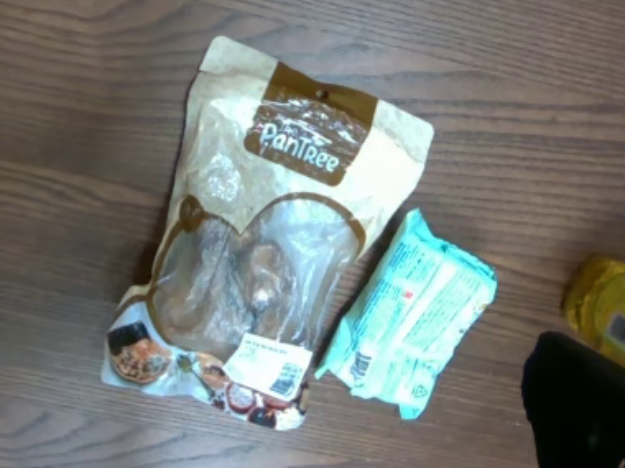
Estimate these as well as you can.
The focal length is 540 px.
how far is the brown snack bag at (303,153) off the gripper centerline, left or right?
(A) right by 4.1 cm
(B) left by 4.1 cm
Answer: (A) right by 4.1 cm
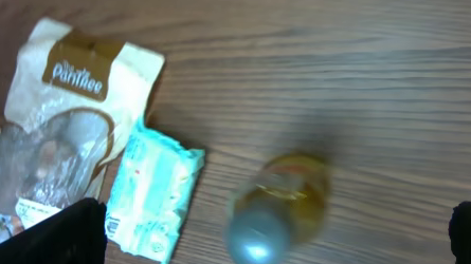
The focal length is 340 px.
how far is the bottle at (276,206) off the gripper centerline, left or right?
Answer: left by 0.5 cm
